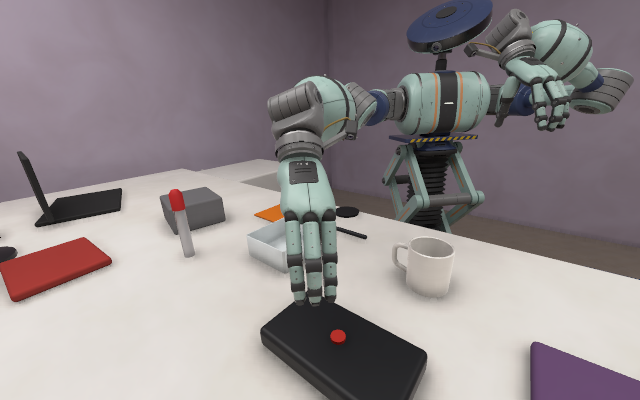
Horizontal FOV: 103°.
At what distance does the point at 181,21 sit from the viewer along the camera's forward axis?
1.876 m

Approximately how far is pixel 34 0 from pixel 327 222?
2.136 meters

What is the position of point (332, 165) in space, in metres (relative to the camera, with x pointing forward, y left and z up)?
(3.607, -0.177, 0.487)

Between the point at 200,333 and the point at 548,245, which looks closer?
the point at 200,333

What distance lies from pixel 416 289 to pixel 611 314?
31.6 cm

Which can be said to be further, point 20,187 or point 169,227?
point 20,187

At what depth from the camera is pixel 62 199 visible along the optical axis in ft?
3.701

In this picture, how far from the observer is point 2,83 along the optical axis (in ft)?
4.305

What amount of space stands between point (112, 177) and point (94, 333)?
5.542ft

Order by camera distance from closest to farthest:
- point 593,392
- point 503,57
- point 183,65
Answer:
point 593,392 → point 503,57 → point 183,65

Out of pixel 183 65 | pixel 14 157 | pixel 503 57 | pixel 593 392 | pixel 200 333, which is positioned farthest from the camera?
pixel 183 65

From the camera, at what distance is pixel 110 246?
2.414 feet

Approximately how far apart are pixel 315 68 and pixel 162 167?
204.7 cm

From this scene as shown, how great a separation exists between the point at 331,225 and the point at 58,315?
0.581 meters

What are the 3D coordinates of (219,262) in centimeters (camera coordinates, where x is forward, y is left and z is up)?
(63.4, 25.0, -15.5)

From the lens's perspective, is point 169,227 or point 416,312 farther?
point 169,227

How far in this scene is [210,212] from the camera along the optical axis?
831 millimetres

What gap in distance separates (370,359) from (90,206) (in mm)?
1215

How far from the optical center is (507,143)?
89.79 inches

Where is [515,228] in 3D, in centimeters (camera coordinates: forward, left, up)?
(232.5, -178.0, -25.9)

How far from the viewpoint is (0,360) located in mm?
397

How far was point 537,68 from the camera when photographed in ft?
1.621

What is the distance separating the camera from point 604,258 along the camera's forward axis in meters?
1.837
